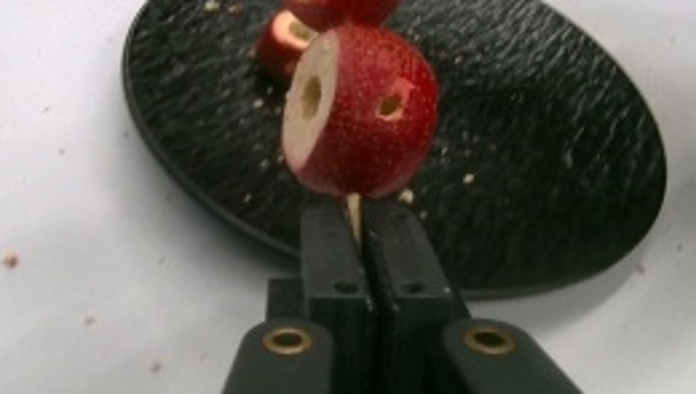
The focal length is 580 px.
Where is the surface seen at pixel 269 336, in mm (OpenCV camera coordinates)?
(-10, 17, 71)

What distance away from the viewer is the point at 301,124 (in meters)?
0.104

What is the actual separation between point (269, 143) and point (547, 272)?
10.0 centimetres

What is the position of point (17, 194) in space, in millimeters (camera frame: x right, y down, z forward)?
(-108, -1, 181)

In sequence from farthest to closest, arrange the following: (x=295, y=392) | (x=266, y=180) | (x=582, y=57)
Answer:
(x=582, y=57) > (x=266, y=180) > (x=295, y=392)

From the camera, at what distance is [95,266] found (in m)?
0.170

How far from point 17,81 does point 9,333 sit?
11.0 cm

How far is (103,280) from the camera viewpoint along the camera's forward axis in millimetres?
167

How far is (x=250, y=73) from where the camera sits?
22.9 cm

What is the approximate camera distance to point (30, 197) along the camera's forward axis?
18.1cm

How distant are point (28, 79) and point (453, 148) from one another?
6.60 inches

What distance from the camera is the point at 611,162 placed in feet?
0.748

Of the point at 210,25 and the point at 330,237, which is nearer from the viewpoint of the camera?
the point at 330,237

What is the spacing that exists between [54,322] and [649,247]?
0.207m

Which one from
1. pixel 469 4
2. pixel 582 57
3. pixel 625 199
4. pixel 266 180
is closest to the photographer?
pixel 266 180

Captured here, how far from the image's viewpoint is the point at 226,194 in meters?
0.172

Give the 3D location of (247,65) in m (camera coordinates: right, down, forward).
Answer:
(-0.041, -0.052, 0.232)

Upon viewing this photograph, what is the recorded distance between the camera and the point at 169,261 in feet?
0.580

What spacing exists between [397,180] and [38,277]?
0.119m

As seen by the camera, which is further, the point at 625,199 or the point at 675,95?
the point at 675,95

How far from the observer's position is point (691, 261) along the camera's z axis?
22.7 cm

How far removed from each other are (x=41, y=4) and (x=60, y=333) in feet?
0.552
